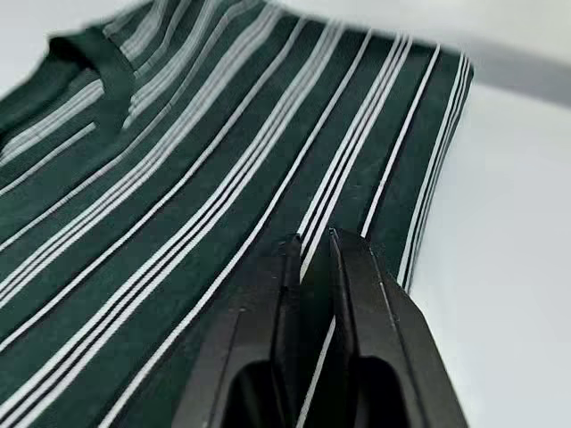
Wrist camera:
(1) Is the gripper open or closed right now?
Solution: Partly open, with a narrow gap.
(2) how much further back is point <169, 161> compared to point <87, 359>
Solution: About 4.6 cm
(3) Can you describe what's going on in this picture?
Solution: A dark green cloth with white stripes, which looks like a garment, is spread out on a plain white surface. Part of it is folded or curled over at the left. Two dark gripper fingers reach in from the bottom of the view, over the cloth.
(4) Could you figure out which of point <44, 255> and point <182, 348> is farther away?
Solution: Point <44, 255>
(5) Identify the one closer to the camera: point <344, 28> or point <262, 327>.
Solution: Point <262, 327>
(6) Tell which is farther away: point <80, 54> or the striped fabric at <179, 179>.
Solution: Point <80, 54>
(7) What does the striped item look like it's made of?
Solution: It seems to be made of soft knitted or woven fabric.
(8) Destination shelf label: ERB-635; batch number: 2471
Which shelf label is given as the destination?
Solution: The destination shelf label is ERB-635.
